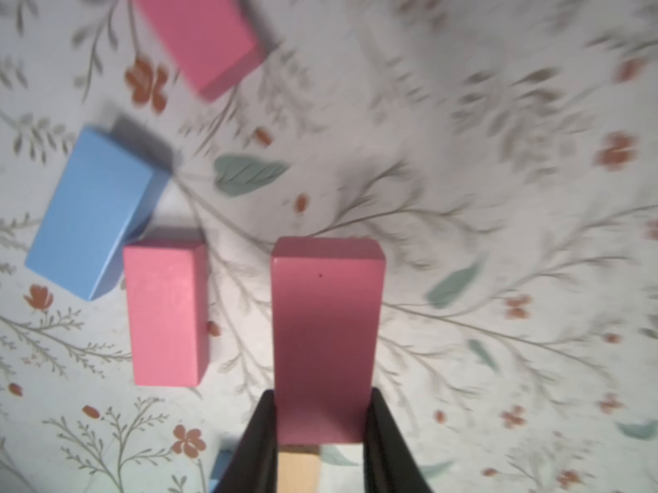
In this image, the depth of the point at (x=382, y=151) is roughly 4.8 inches.
In this image, the depth of the point at (x=452, y=348) is roughly 5.7 inches.
In this image, the depth of the point at (x=350, y=329) is roughly 3.0 inches.
In this image, the depth of the point at (x=71, y=131) is roughly 4.4 inches.
